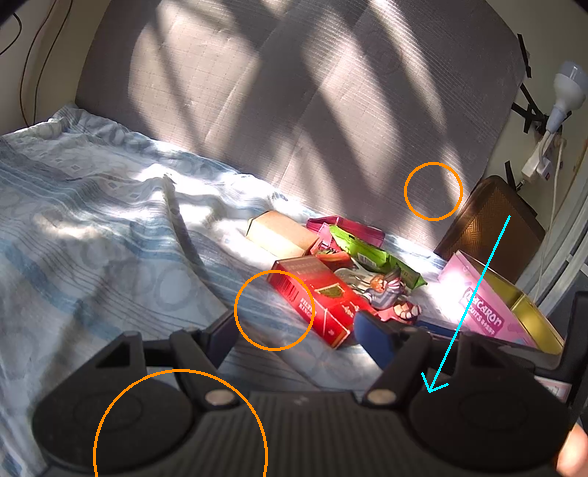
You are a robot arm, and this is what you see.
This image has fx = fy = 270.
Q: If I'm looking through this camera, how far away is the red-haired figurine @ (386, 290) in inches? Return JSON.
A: {"value_in": 10.1}
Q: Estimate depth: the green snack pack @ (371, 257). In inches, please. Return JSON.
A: {"value_in": 11.5}
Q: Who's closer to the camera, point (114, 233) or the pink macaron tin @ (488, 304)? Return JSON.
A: {"value": "point (114, 233)"}
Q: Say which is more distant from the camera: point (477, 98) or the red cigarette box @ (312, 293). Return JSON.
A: {"value": "point (477, 98)"}
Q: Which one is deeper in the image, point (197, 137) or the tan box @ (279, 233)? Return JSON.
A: {"value": "point (197, 137)"}
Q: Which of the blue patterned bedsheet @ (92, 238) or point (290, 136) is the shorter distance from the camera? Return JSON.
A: {"value": "blue patterned bedsheet @ (92, 238)"}
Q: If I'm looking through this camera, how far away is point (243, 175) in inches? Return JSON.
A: {"value_in": 16.3}
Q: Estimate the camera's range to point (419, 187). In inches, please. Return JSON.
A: {"value_in": 18.5}
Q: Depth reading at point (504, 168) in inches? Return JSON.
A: {"value_in": 18.1}
